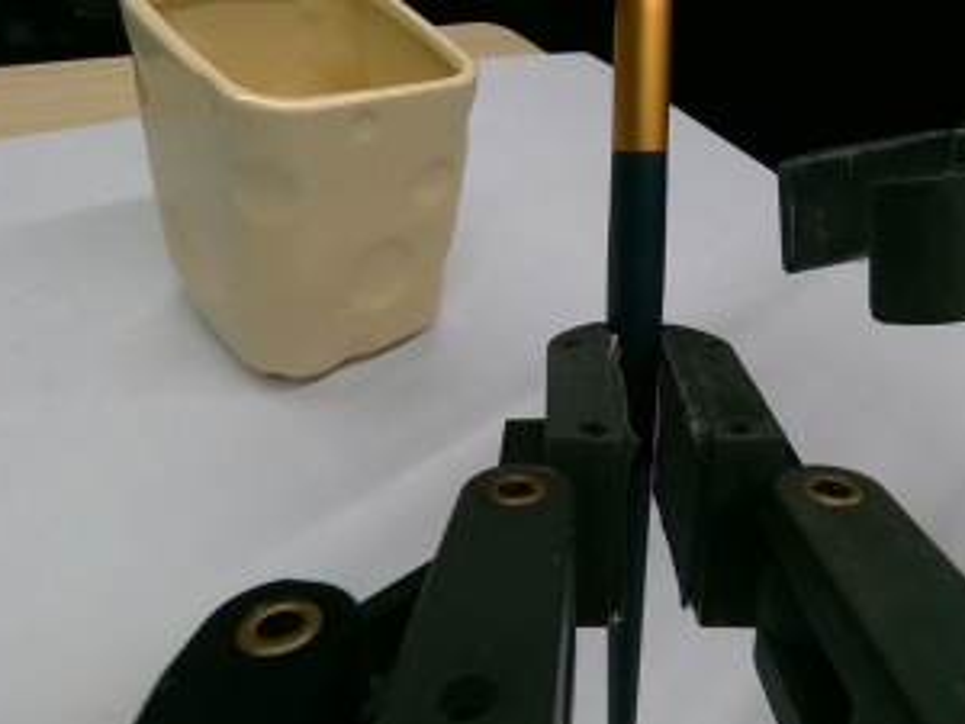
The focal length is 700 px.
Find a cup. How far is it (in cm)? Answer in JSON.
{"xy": [291, 239], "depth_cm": 20.3}
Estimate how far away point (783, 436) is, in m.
0.081
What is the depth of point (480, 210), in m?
0.357
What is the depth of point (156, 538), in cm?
20.3
